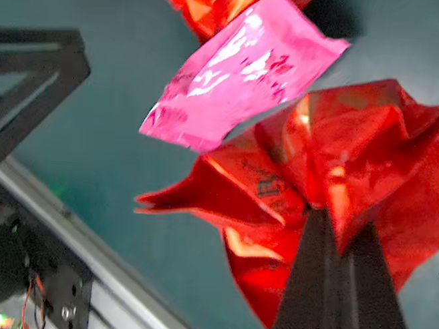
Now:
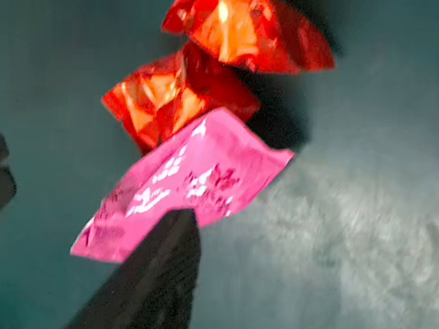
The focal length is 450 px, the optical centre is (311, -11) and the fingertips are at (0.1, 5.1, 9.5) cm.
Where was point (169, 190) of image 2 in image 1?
[227, 74]
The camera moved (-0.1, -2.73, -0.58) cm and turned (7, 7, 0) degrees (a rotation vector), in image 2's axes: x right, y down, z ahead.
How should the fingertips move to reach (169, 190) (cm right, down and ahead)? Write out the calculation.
In image 1: (227, 74)
Lens distortion: small, but non-square pixels can throw off triangulation
Estimated depth: about 24.4 cm
Right of the camera: about -7.7 cm
Down from the camera: about 10.2 cm
From the fingertips = (right, down, depth) - fingertips = (-7.7, 10.2, 24.4) - (0.1, 5.1, 9.5) = (-7.8, 5.1, 14.9) cm
Between the fingers? no
